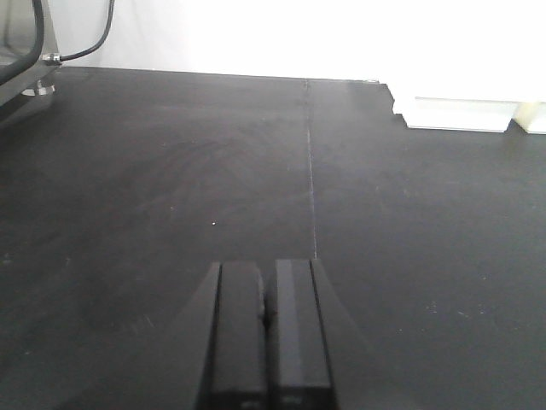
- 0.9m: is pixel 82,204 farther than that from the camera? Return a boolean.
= false
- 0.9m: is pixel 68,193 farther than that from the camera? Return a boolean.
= false
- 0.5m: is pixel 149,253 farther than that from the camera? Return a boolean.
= false
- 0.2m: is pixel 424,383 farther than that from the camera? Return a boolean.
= true
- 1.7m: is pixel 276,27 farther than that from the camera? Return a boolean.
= false
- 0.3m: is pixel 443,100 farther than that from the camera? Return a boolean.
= true
